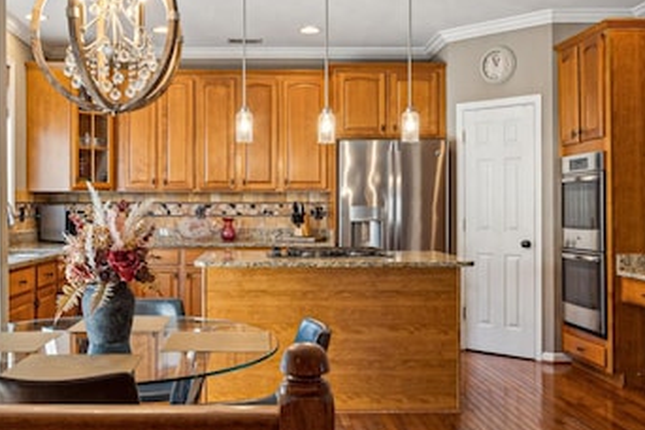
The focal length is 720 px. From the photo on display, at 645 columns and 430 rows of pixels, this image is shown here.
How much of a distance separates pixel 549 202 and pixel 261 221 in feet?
8.29

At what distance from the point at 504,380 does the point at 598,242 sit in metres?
1.13

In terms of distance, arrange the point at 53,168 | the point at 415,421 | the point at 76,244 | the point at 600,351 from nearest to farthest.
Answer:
1. the point at 76,244
2. the point at 415,421
3. the point at 600,351
4. the point at 53,168

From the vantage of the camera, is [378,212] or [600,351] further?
[378,212]

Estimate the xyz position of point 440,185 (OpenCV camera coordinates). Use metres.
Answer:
(0.97, -0.25, 6.14)

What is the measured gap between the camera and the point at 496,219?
596 cm

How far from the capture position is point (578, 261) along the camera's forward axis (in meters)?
5.34

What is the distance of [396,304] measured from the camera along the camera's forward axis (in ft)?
14.0

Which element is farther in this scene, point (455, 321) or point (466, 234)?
point (466, 234)

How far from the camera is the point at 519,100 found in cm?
581

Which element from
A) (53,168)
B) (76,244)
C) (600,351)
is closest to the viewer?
(76,244)

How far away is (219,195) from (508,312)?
8.94 ft

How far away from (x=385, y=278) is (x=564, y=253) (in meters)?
1.96

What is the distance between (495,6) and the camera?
213 inches

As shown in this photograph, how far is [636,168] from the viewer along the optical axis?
496cm

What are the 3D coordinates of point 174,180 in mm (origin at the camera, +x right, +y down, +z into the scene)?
(-1318, -311, 6317)

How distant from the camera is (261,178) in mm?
6400

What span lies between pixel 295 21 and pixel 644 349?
11.1 ft

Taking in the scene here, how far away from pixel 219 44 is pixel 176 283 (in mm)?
2163

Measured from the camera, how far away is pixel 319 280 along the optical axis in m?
4.20

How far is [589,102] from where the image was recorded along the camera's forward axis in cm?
517

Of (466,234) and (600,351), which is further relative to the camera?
(466,234)

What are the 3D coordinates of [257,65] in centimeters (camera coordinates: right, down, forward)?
(-61, -140, 667)
